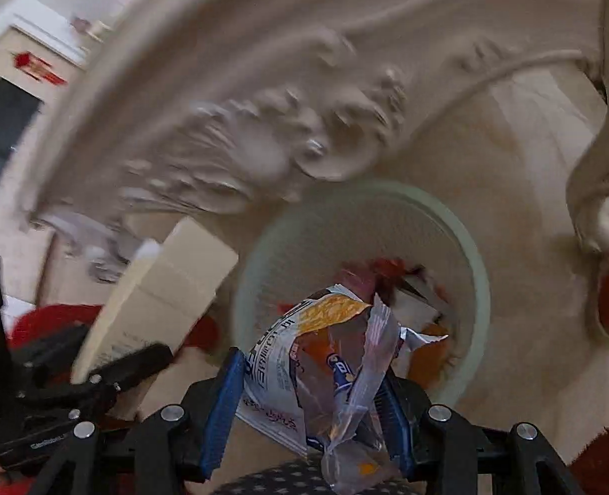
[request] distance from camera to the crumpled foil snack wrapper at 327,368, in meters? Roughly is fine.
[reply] It's about 0.10 meters away.
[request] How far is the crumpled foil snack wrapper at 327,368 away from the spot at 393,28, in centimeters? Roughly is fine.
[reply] 16 centimeters
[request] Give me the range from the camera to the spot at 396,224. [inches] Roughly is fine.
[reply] The camera is 12 inches from the spot at 396,224.
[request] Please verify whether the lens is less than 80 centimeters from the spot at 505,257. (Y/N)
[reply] Y
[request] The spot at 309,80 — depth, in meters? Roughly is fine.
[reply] Approximately 0.16 meters.
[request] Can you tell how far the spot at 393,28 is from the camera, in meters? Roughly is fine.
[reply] Looks like 0.12 meters.
